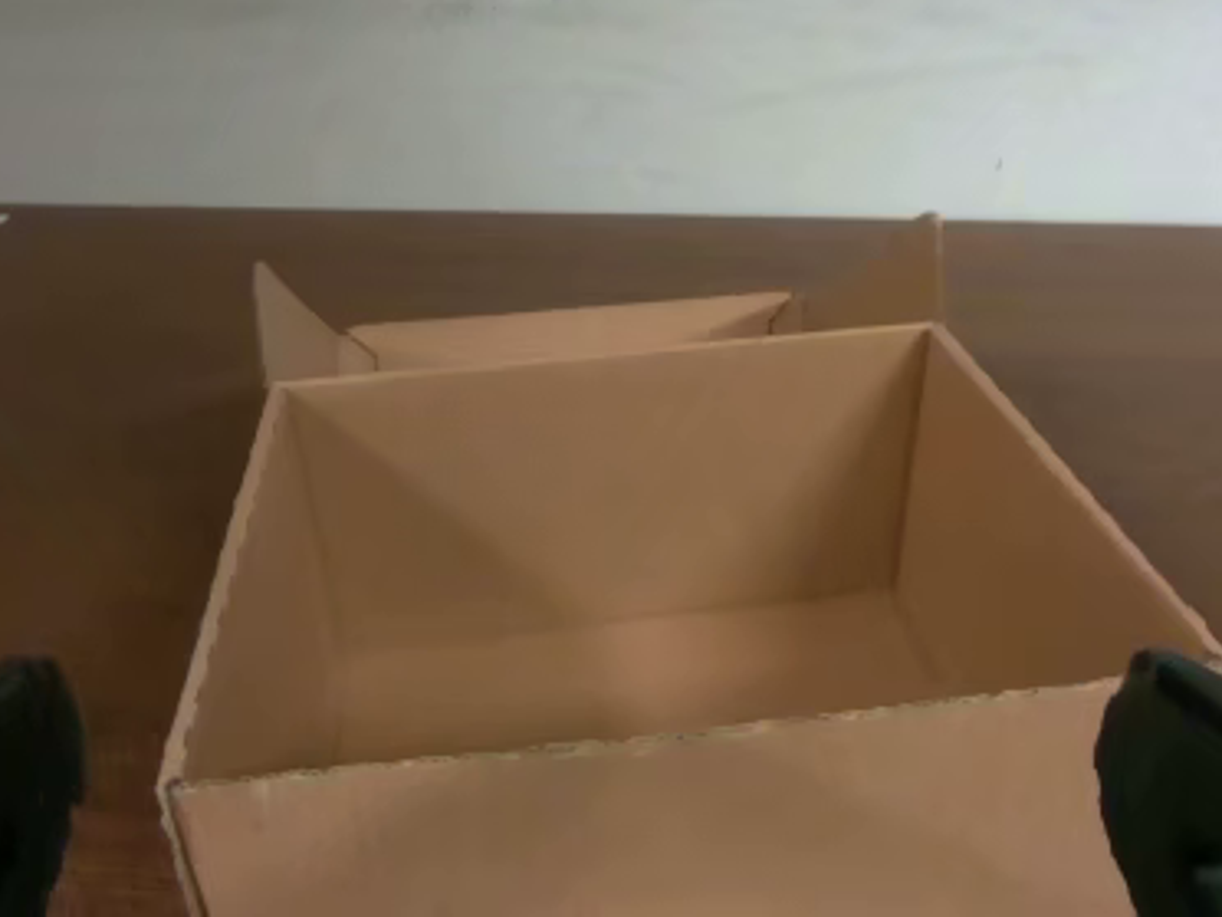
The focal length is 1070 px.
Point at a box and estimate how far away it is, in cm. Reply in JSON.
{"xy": [681, 619], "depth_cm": 34.6}
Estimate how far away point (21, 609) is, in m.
0.360
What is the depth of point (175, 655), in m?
0.339
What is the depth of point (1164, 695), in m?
0.086
